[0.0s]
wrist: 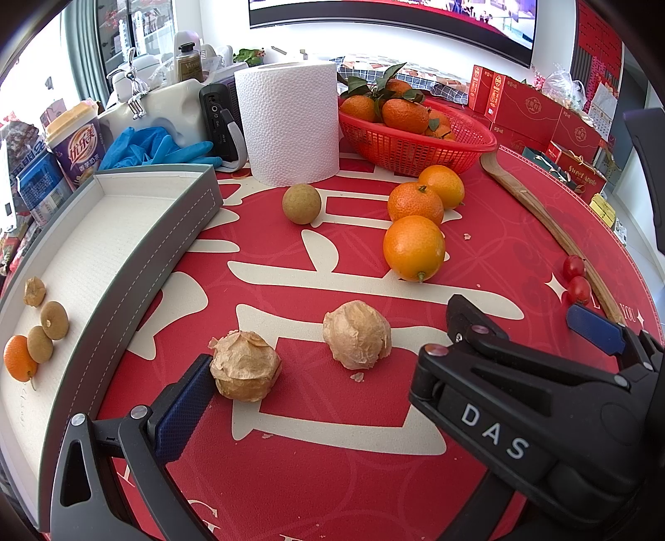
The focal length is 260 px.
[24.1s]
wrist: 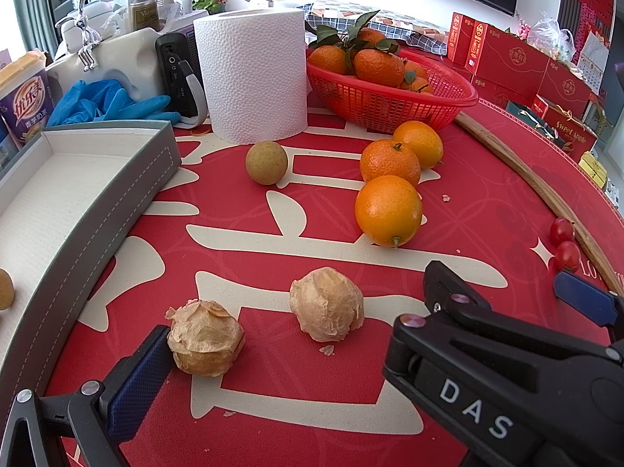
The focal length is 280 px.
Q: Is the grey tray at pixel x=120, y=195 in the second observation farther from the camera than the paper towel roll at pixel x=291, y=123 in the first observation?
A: no
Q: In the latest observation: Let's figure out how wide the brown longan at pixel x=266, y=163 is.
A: 2.5 centimetres
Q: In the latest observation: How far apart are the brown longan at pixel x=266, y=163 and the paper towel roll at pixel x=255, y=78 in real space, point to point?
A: 6.4 centimetres
